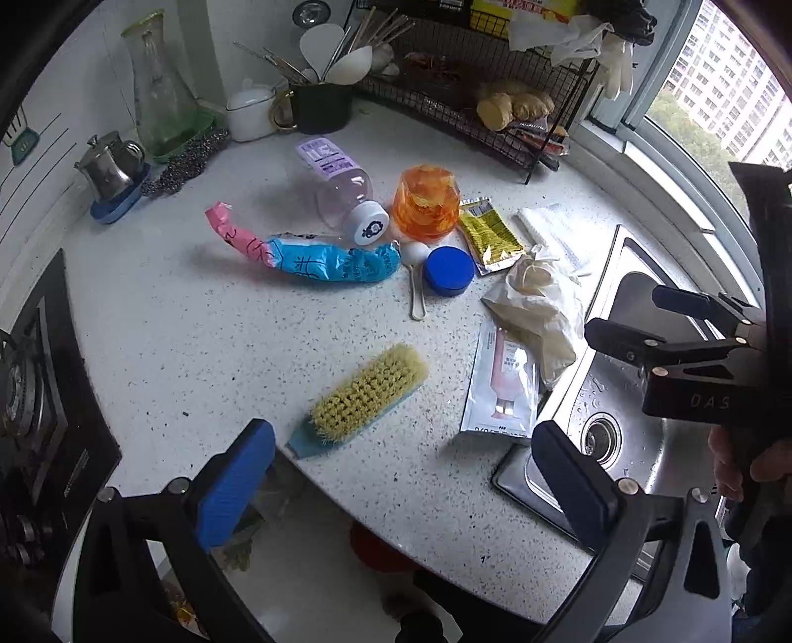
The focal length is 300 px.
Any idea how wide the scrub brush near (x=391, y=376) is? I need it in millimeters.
About 33 millimeters.
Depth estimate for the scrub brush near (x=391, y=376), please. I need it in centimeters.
Its depth is about 21.1 centimeters.
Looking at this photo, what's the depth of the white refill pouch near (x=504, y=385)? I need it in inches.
That's 9.3 inches.
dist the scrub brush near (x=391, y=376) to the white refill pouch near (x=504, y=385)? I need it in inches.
Close to 3.8 inches.
